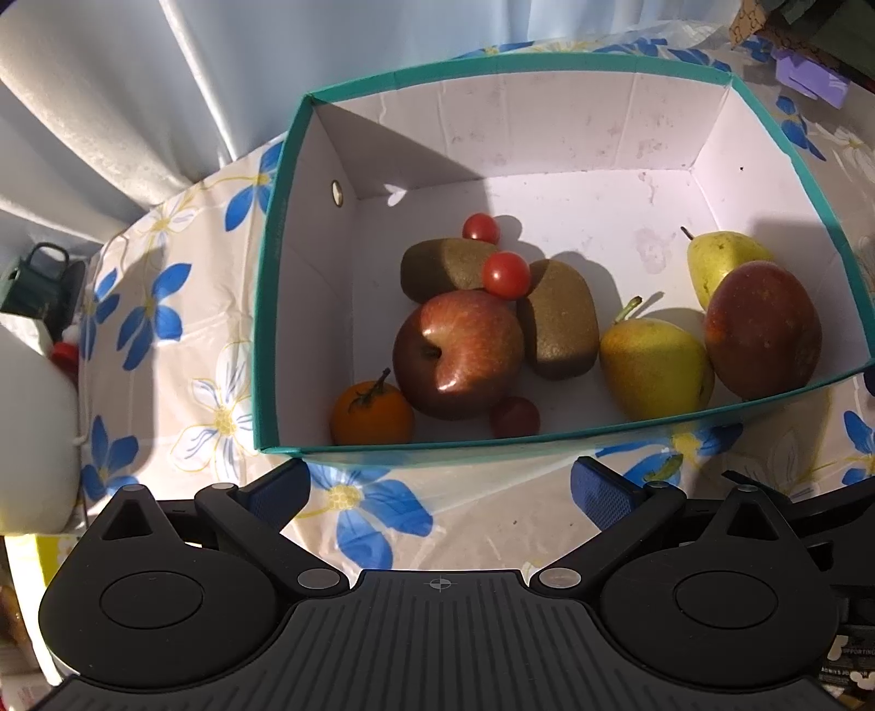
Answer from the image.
In this wrist photo, which way must the yellow pear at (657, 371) be shifted sideways to sit at the horizontal centre?
=> Left.
Which way, left or right, should the bigger red apple be dragged across the image to reach the box at (596, 154)?
=> Right.
Direction in the image for moving the box at (596, 154) to the bigger red apple? Answer up or down.
=> Down.
